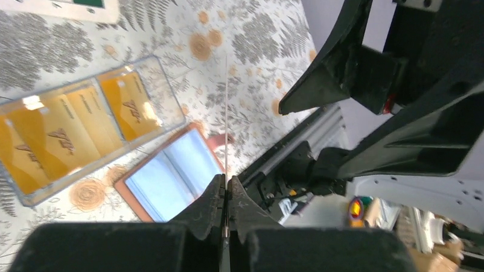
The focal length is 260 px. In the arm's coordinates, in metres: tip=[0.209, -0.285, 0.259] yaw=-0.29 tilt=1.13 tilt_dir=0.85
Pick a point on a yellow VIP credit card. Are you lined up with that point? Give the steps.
Yellow VIP credit card: pixel (122, 87)
Where the gripper would land if it went straight down: (100, 174)
Gap right in the image ≈ 0.019 m
Gap up in the image ≈ 0.118 m
Image right, in the arm's axes = (cos(yaw), sin(yaw)) = (cos(-0.29), sin(-0.29)) = (0.958, -0.286)
Image up, in the arm's axes = (-sin(yaw), cos(yaw)) = (0.286, 0.958)
Move = gap right · image right + gap up · image up = 0.019 · (0.958, -0.286) + 0.118 · (0.286, 0.958) = (0.052, 0.108) m
Target = tip + move = (0.209, -0.285) + (0.052, 0.108) = (0.261, -0.177) m
Distance to move = √(0.052² + 0.108²) = 0.120 m
Lined up (within 0.02 m)? 0.120 ≥ 0.02, so no
